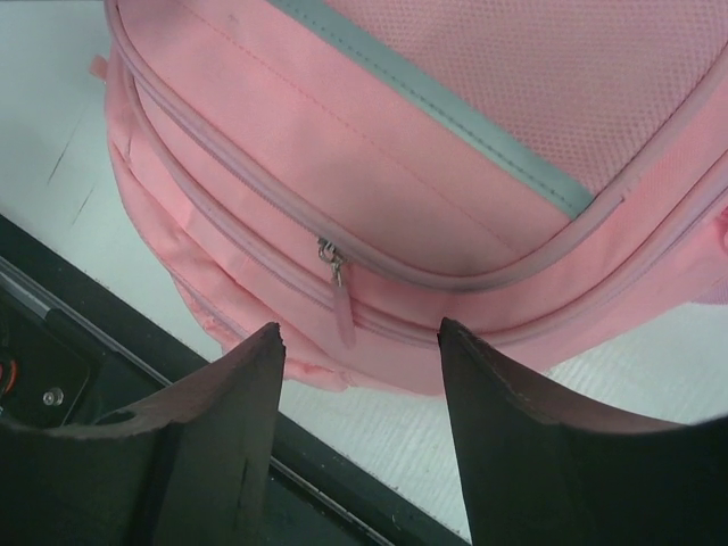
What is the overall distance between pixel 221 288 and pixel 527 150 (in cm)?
13.7

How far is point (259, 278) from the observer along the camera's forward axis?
18.4 cm

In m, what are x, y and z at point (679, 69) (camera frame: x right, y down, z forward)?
(0.098, -0.064, 0.134)

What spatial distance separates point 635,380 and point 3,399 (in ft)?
1.443

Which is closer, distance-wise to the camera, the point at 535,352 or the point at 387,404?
the point at 535,352

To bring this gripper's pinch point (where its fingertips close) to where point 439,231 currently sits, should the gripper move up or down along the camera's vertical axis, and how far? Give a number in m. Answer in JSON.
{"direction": "up", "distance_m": 0.033}

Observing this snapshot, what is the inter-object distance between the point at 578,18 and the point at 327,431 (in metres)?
0.260

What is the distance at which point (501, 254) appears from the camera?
15.0cm

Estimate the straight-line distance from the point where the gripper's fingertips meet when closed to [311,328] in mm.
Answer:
41

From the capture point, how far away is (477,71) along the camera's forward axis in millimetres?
140

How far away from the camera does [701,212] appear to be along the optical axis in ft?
0.491

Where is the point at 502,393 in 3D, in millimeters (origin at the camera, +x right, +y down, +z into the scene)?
(27, 22, 84)

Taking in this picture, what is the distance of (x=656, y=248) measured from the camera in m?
0.153

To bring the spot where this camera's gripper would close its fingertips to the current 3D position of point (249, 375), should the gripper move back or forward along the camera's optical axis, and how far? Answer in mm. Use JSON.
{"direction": "back", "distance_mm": 46}

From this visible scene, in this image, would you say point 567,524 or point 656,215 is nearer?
point 567,524

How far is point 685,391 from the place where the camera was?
0.254m

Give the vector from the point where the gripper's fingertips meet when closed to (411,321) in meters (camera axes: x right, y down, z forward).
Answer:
(0.019, -0.001, 0.018)

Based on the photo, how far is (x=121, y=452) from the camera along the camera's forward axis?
0.050 m

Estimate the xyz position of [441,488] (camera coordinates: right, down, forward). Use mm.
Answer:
(50, 135, 278)

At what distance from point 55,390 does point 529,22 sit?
1.241 ft

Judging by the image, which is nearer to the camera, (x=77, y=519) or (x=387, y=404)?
(x=77, y=519)

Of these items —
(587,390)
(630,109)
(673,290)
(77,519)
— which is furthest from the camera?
(587,390)

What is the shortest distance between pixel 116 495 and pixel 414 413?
9.83 inches

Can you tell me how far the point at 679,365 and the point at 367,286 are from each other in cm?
21.0

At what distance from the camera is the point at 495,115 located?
140mm

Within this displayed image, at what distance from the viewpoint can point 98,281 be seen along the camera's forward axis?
13.26 inches

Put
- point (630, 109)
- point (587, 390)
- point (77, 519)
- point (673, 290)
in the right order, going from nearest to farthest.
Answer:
1. point (77, 519)
2. point (630, 109)
3. point (673, 290)
4. point (587, 390)
